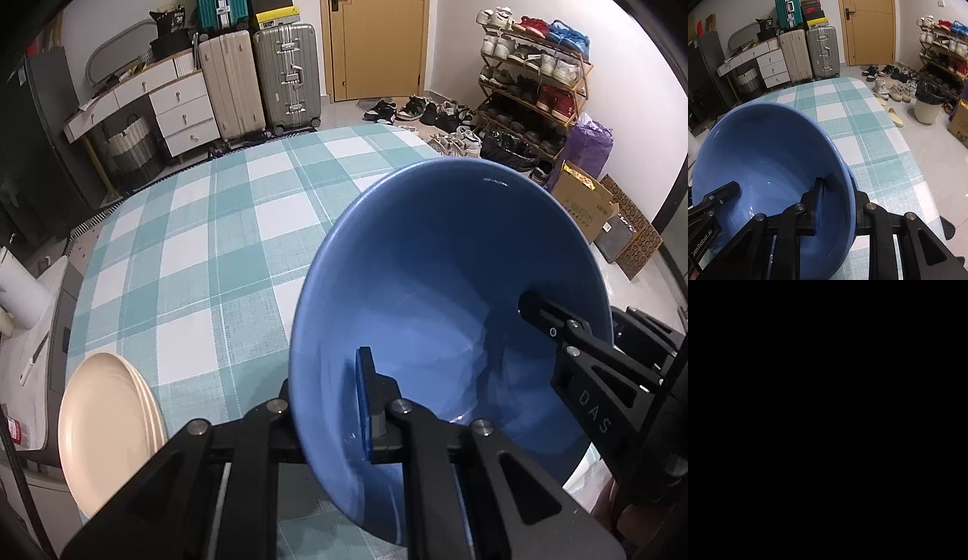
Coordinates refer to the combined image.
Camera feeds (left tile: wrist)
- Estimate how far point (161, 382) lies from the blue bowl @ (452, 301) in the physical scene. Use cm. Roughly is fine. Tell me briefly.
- Measured point to point, the blue bowl @ (452, 301) and point (161, 382) are 28 cm apart.
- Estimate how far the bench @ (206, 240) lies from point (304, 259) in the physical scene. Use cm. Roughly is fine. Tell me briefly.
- Measured point to point, point (304, 259) and the bench @ (206, 240) are 15 cm apart.
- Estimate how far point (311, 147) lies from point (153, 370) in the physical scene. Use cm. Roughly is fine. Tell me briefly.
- Measured point to point, point (153, 370) and point (311, 147) are 44 cm apart.
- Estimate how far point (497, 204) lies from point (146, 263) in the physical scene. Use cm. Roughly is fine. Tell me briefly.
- Measured point to point, point (146, 263) and point (497, 204) are 41 cm apart.
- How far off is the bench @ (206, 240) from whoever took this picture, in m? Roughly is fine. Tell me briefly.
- The bench @ (206, 240) sits 0.32 m from the camera.
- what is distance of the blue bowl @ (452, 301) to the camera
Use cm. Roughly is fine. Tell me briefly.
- Looking through the camera, the blue bowl @ (452, 301) is about 15 cm away.
